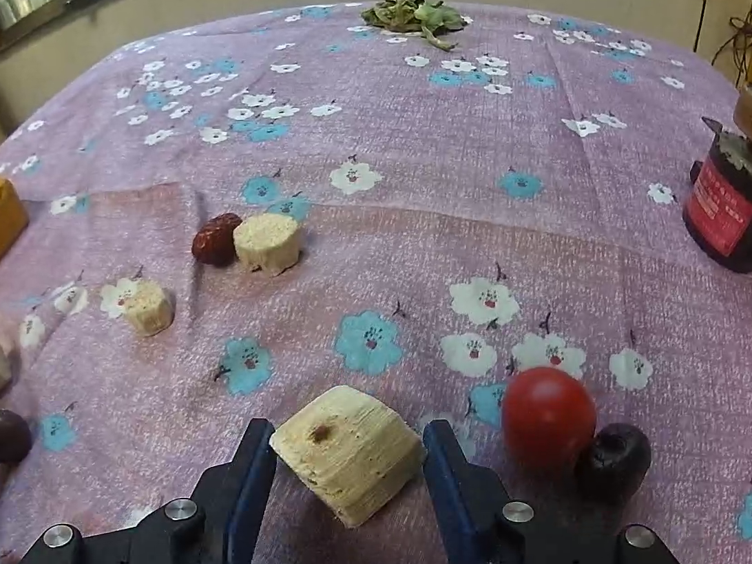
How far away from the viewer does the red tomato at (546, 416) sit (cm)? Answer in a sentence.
Seen from the camera, the red tomato at (546, 416) lies at a depth of 10.6cm.

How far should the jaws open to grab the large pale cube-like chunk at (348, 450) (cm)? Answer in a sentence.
The real width of the large pale cube-like chunk at (348, 450) is roughly 2.9cm.

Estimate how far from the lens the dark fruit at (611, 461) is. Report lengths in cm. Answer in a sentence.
The camera is separated from the dark fruit at (611, 461) by 9.9cm.

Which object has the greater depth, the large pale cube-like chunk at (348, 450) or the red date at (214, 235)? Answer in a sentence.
Depth comparison of the large pale cube-like chunk at (348, 450) and the red date at (214, 235): the farther is the red date.

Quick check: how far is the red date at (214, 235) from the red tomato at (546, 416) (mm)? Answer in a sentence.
In the real scene, the red date at (214, 235) and the red tomato at (546, 416) are separated by 146mm, point to point.

